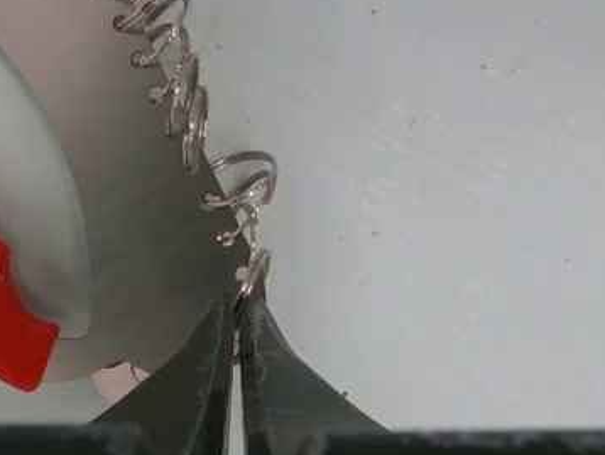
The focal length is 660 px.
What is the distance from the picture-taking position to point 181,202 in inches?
7.06

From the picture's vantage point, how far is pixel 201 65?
0.581 ft

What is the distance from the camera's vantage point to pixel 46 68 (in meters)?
0.173

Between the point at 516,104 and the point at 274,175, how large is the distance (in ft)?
0.224

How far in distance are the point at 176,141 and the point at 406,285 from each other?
0.075 m

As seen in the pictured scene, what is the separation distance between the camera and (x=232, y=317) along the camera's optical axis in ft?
0.443

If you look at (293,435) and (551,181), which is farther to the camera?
(551,181)

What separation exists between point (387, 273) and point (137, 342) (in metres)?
0.073

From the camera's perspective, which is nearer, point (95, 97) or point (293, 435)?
point (293, 435)

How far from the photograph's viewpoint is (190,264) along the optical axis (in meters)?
0.181

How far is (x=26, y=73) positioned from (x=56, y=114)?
1.4cm

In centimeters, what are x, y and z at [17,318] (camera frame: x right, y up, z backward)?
(-8.0, -2.6, -17.9)

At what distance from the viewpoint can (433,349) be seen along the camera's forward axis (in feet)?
0.627

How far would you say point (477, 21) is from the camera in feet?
0.597

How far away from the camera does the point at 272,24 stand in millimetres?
178

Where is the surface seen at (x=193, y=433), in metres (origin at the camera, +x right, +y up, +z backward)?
(-0.013, -0.024, -0.075)

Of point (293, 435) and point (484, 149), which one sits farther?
point (484, 149)

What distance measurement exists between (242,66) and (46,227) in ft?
0.230

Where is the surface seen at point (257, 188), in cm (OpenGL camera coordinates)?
(-1.3, 1.1, -18.1)

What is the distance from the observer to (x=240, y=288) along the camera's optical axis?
181mm

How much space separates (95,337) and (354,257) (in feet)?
0.251
